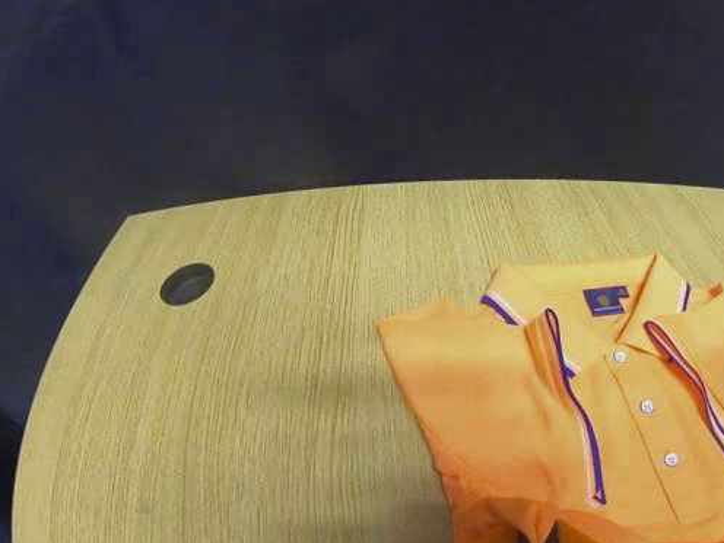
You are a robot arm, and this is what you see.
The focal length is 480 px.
I'm trying to tell which is farther from the camera, point (683, 148) or the wooden table at (216, 457). Point (683, 148).
Distance of point (489, 158) relative to the orange polo shirt at (625, 415)? Roughly is fine. Say it as you would aloud. Three hundred twenty-four millimetres.
How far off is the wooden table at (216, 457) from point (311, 158)? Roughly is fine. Say it as you would aloud. Three hundred twenty-eight millimetres.
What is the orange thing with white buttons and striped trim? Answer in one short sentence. It is a polo shirt.
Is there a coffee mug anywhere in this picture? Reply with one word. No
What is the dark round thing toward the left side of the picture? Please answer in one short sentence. It is a round black cable hole in the tabletop.
Depth of the orange polo shirt at (625, 415) from the viewer? Roughly is fine. Say it as you would aloud. Two hundred fifty-two millimetres.
